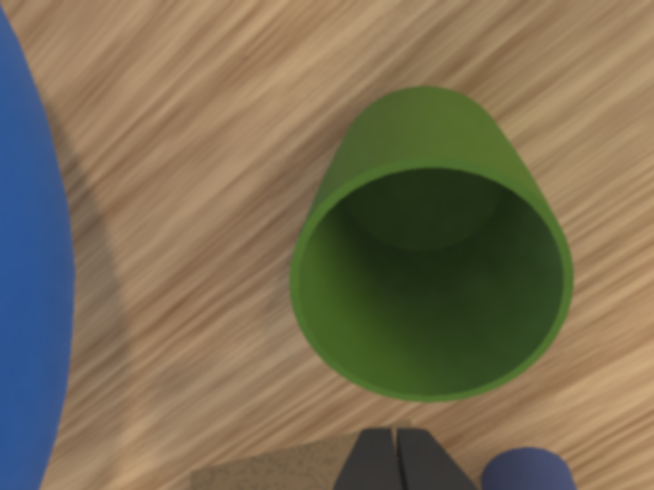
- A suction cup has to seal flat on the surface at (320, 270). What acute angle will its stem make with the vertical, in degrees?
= 88
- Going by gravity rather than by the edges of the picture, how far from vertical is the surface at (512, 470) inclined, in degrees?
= 3
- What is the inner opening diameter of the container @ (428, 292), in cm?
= 5.1
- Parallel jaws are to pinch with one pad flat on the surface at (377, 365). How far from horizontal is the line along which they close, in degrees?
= 1
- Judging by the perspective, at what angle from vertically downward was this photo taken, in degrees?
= 27
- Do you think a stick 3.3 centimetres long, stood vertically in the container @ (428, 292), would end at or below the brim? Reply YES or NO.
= YES
